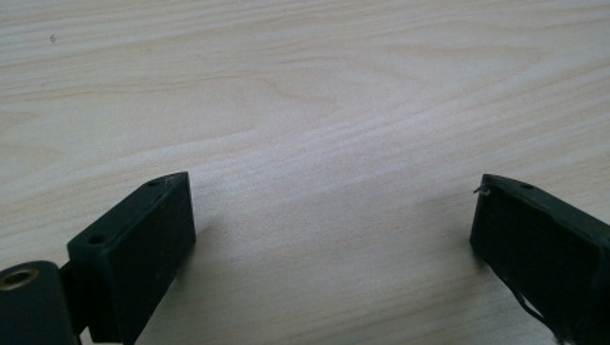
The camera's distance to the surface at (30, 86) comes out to 5.2 inches.
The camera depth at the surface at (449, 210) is 4.1 inches.
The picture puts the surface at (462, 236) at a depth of 3.9 inches.
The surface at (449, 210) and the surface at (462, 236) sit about 0.4 inches from each other.
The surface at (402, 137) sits 4.6 inches from the camera.
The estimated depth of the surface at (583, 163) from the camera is 4.4 inches.
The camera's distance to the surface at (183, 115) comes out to 4.9 inches.
